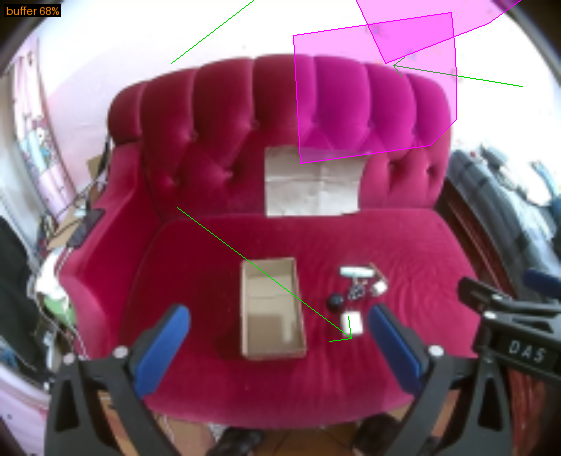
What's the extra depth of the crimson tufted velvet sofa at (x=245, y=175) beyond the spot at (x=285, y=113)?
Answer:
~8.8 cm
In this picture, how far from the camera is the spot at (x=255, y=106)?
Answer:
~54.3 cm
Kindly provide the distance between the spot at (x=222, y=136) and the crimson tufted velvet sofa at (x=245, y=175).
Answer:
~14.4 cm
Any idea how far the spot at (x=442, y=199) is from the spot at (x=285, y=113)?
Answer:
~88.1 cm
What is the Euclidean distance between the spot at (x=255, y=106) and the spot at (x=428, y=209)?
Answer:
~73.5 cm
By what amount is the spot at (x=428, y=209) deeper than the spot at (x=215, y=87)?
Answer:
~19.5 cm
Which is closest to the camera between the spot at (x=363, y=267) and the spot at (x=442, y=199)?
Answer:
the spot at (x=363, y=267)
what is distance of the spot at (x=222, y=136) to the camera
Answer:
~57.8 cm
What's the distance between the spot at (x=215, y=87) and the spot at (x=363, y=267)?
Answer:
~67.3 cm
